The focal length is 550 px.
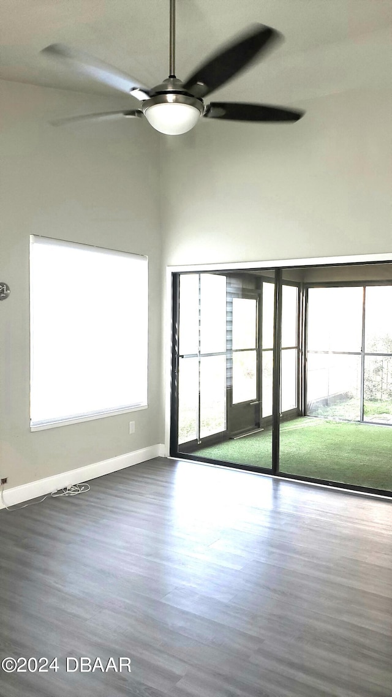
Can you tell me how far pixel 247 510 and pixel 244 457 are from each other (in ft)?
3.52

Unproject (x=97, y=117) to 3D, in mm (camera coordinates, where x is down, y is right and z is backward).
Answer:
(-1259, -537, -3010)

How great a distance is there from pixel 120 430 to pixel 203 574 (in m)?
2.29

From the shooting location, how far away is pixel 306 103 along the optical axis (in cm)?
457

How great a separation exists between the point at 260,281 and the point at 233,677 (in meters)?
3.39

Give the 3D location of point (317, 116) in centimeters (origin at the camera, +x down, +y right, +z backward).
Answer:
(-191, 100, -454)

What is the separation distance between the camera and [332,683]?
2170 mm

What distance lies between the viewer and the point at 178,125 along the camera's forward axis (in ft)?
8.75

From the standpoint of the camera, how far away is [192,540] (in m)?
3.50

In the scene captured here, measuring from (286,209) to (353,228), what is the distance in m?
0.63

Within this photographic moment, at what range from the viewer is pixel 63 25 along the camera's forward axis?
3.10 meters

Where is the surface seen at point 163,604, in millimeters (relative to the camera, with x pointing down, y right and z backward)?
(1271, -160, -2740)

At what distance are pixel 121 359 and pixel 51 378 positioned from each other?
0.91m

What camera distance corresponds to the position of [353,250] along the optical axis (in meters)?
4.43

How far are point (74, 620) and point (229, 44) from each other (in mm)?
2666

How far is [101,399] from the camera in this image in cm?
495

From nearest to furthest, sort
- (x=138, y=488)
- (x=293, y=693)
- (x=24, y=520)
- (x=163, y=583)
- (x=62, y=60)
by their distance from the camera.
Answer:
(x=293, y=693), (x=62, y=60), (x=163, y=583), (x=24, y=520), (x=138, y=488)

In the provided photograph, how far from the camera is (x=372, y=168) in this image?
431 cm

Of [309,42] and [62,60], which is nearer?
[62,60]

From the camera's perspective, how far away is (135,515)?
12.9 ft

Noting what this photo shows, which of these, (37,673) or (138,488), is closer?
(37,673)

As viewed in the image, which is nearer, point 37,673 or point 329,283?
point 37,673

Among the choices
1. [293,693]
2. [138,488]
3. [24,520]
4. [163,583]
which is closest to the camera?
[293,693]
